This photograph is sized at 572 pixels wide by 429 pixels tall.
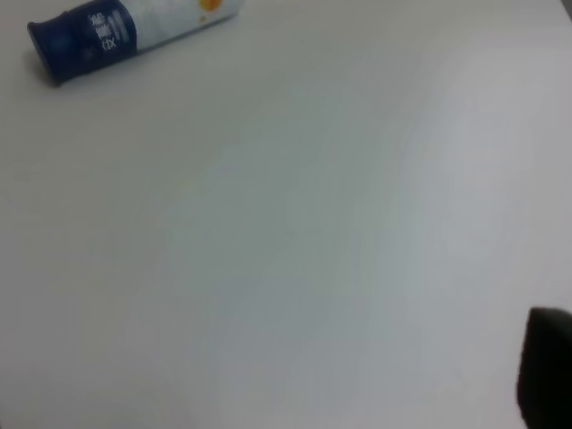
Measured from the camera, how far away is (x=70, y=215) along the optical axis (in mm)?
449

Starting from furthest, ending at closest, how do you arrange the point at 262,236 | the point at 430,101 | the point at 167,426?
the point at 430,101, the point at 262,236, the point at 167,426

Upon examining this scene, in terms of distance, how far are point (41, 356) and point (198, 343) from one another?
94 millimetres

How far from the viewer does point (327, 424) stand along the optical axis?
36.7cm

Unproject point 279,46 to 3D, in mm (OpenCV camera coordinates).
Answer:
(-5, -144, 550)

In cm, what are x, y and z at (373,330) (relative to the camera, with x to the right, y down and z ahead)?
(5.5, 7.3, 40.0)

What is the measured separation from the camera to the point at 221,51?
545mm

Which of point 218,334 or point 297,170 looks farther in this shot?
point 297,170

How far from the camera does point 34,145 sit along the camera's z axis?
0.485m

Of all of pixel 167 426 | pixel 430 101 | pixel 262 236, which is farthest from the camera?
pixel 430 101

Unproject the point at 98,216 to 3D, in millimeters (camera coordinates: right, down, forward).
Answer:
(-131, 1, 449)

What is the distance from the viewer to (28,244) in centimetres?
43.6

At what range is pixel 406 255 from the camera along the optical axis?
431 millimetres

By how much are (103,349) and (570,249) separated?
0.313 metres

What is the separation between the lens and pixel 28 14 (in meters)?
0.570

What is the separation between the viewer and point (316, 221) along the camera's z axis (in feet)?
1.466

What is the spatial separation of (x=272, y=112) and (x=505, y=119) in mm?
183

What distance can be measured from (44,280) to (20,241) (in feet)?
0.124

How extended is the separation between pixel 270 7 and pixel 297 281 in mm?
279

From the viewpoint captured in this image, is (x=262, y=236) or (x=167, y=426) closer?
(x=167, y=426)

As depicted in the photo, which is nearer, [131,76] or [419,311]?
[419,311]

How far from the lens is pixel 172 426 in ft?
1.202

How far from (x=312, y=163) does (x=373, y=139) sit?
0.054 m
